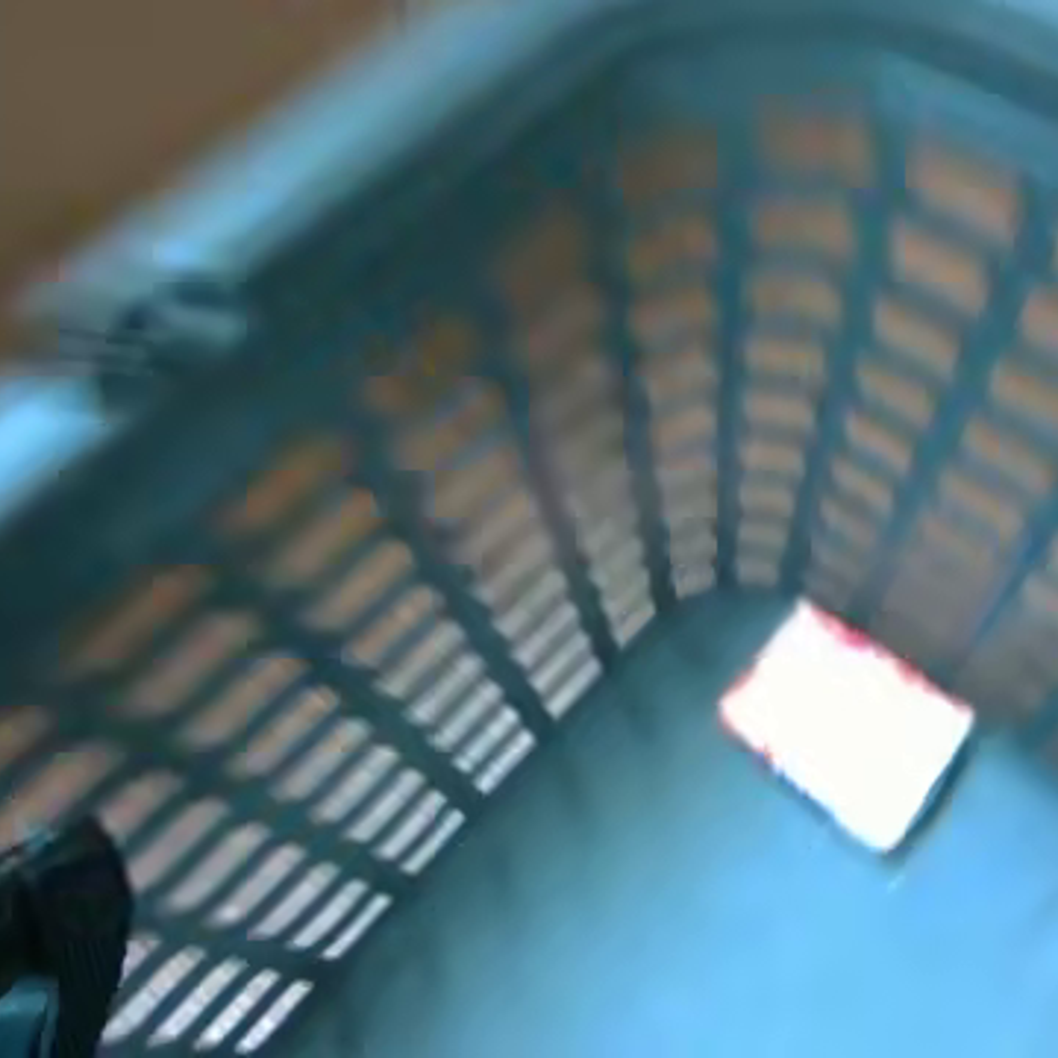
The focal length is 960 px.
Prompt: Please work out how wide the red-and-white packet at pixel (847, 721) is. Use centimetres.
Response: 7.5 centimetres wide.

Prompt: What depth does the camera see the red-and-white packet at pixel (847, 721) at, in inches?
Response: Approximately 13.2 inches.

